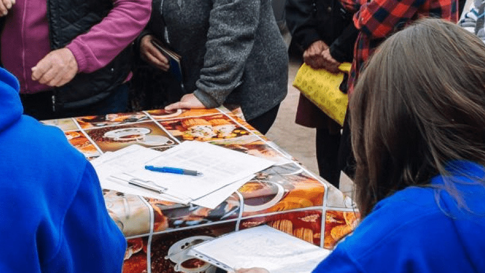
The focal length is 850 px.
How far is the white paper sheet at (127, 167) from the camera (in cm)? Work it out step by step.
Edges: (100, 183), (188, 199)
True size ~ 23.6 cm
Apparent size = sqrt((188 - 100)**2 + (199 - 183)**2) = 89 px
Depth = focal length * true size / apparent size = 850 * 23.6 / 89 = 225.4 cm
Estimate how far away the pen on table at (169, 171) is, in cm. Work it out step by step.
Edges: (144, 167), (201, 173)
True size ~ 14.9 cm
Apparent size = sqrt((201 - 144)**2 + (173 - 167)**2) = 57 px
Depth = focal length * true size / apparent size = 850 * 14.9 / 57 = 222.2 cm
